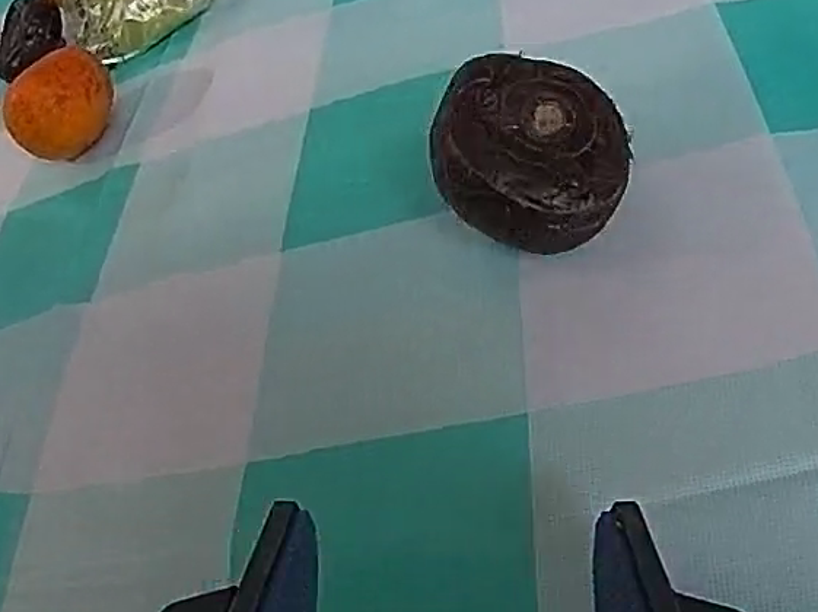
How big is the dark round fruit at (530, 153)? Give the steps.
Real size ≈ 4.1 cm
Opposite edges: (432, 116), (626, 189)
Size in the image = sqrt((626 - 432)^2 + (189 - 116)^2) = 207 px
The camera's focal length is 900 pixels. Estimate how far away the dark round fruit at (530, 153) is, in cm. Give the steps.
Distance from the camera = focal length * real size / size in the image = 900 * 4.1 / 207 = 17.8 cm
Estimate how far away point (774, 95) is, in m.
0.19
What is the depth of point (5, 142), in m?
0.32
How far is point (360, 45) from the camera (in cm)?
26.1
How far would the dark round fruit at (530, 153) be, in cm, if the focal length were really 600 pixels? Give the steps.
Distance from the camera = focal length * real size / size in the image = 600 * 4.1 / 207 = 11.9 cm
